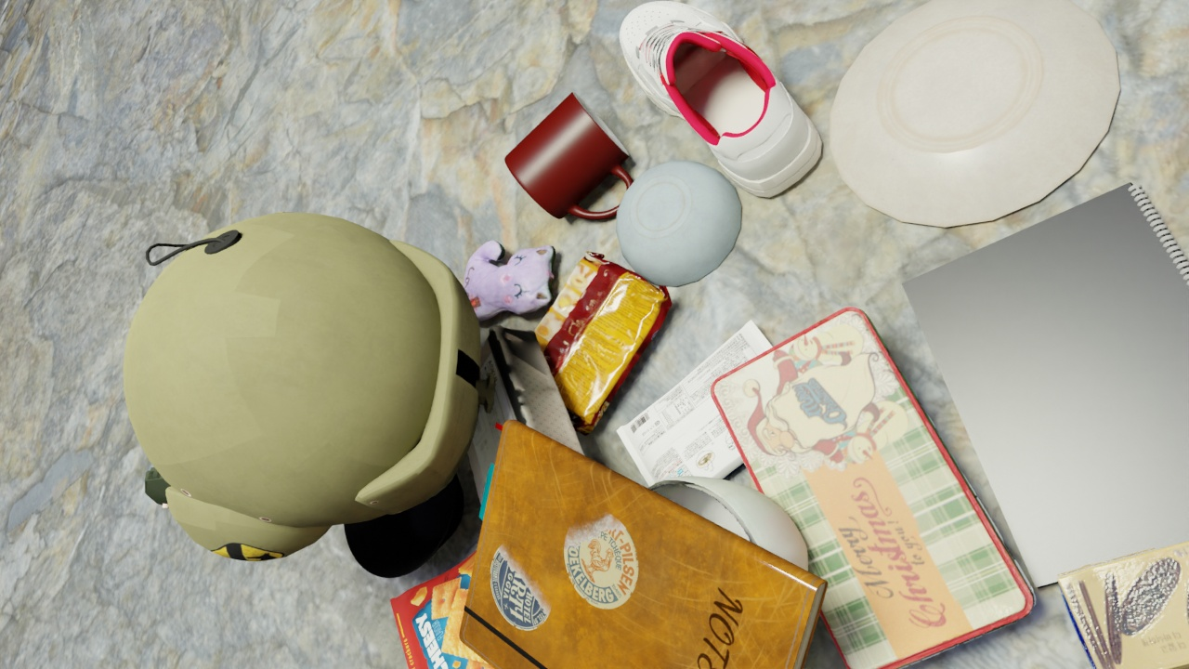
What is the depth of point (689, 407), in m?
0.61
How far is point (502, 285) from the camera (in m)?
0.74
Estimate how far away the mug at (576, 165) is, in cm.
74.0
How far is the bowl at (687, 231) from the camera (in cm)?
68.1
